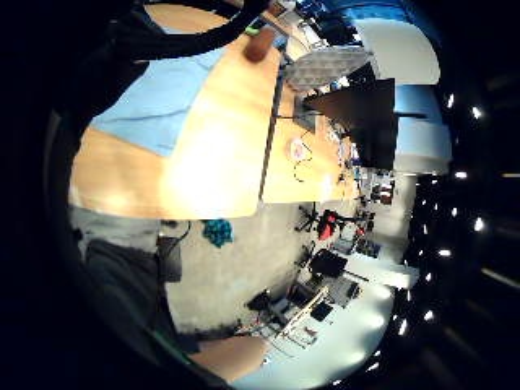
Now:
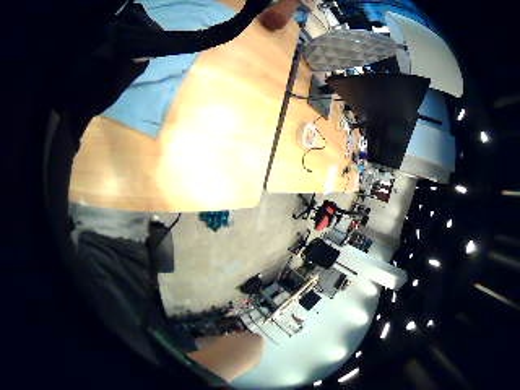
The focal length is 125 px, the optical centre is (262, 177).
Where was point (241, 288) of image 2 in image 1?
[249, 305]
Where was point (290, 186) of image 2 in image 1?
[284, 196]
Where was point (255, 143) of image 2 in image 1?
[248, 160]
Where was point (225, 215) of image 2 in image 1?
[227, 231]
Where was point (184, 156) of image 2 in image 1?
[191, 173]
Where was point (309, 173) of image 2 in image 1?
[301, 183]
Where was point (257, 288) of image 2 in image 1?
[266, 304]
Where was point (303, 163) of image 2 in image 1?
[294, 175]
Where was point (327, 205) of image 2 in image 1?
[328, 214]
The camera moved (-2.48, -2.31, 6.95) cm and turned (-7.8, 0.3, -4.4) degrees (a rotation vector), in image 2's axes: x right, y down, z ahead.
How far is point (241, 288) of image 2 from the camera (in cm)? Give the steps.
Same point in image 1: (249, 305)
Lens distortion: too large to triangulate
Depth by eye ≈ 194.9 cm
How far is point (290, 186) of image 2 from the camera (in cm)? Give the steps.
Same point in image 1: (284, 196)
Lens distortion: small
Without the rotation = (284, 196) rotated by (7.8, -0.3, 4.4) degrees = (282, 180)
Parallax in x = 282 − 290 = -8 px, too small to triangulate
Depth by eye ≈ 60.1 cm
